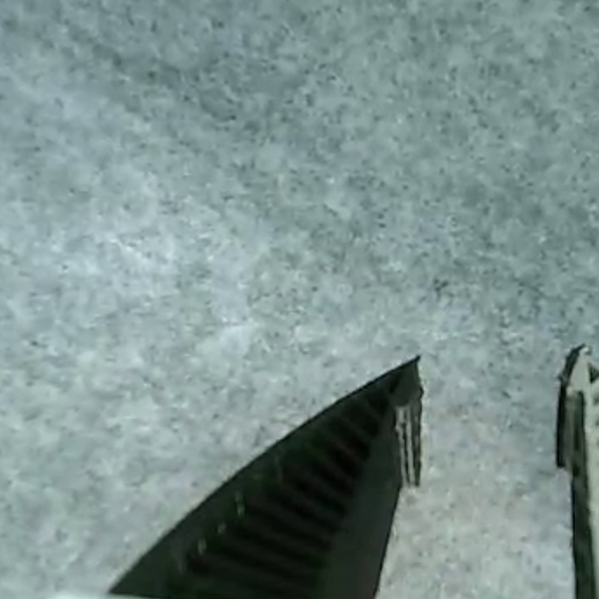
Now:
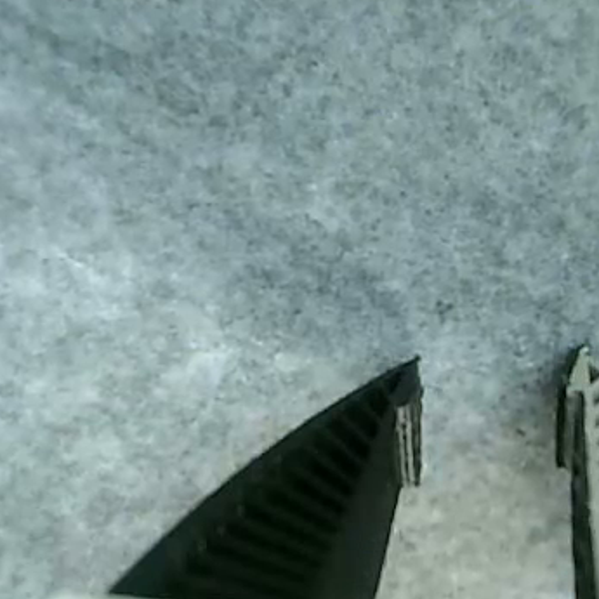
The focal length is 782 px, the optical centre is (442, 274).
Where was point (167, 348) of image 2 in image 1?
[202, 322]
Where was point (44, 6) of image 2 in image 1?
[110, 30]
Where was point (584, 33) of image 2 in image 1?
[555, 53]
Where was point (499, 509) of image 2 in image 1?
[488, 466]
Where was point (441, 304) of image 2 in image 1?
[438, 282]
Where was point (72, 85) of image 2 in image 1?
[129, 96]
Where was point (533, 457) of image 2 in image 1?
[518, 417]
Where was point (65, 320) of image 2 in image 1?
[115, 297]
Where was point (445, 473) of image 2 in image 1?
[441, 431]
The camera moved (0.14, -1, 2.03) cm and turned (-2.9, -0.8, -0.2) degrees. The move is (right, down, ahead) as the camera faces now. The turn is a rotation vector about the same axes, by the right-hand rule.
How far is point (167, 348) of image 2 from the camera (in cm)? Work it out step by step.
Same point in image 1: (202, 322)
Lens distortion: small
Without the rotation = (202, 322) rotated by (2.9, 0.8, 0.2) degrees = (214, 281)
Disparity in y = 281 - 348 = -67 px
Pixels from centre = 281 - 274 = 7 px
Depth = (focal length · move down - pixels from centre · move ahead) / disparity = (782 · (-1) - 7 · 2.03) / (-67) = (-782 - 14.21) / (-67) = -796.21 / (-67) = 11.9 cm
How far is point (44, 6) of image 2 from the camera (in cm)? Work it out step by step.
Same point in image 1: (110, 30)
Lens distortion: small
Without the rotation = (110, 30) rotated by (2.9, 0.8, 0.2) degrees = (118, -14)
Disparity in x = 118 - 44 = 74 px
Pixels from centre = 118 - 442 = -324 px
Depth = (focal length · move right - pixels from centre · move ahead) / disparity = (782 · 0.14 - (-324) · 2.03) / 74 = (109.48 - (-657.72)) / 74 = 767.2 / 74 = 10.4 cm
